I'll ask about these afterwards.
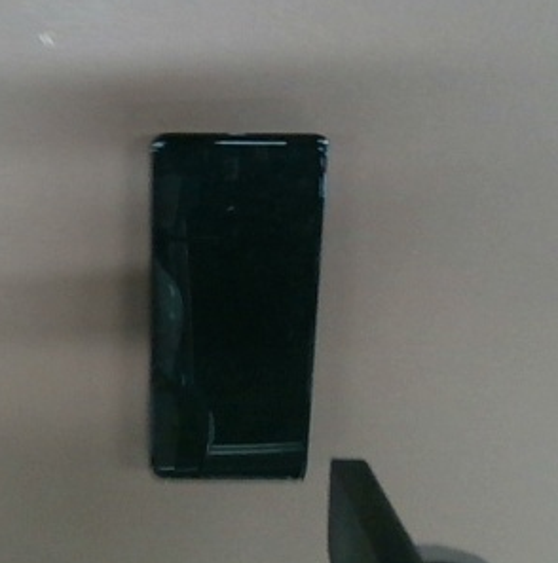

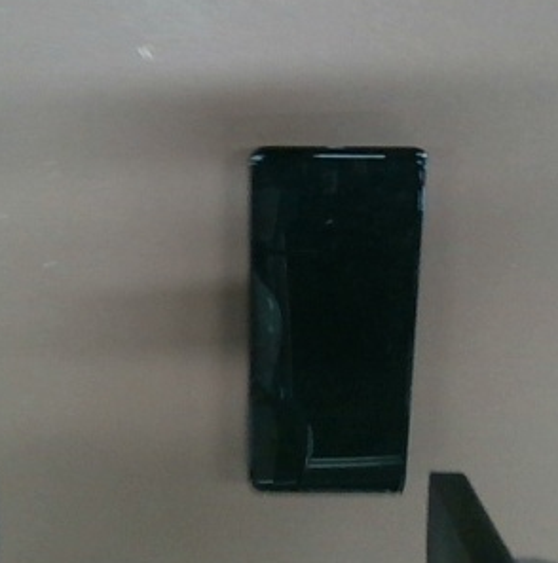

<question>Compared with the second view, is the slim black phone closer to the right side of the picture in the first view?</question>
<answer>no</answer>
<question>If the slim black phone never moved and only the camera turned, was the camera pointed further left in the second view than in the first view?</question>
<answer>yes</answer>
